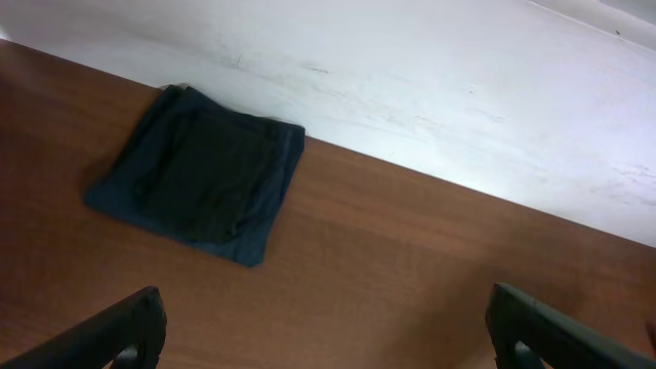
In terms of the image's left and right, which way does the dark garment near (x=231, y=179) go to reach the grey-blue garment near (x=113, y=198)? Left
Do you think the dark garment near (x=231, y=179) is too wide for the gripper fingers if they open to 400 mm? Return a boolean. False
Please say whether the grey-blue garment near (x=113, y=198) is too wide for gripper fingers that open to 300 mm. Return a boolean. False
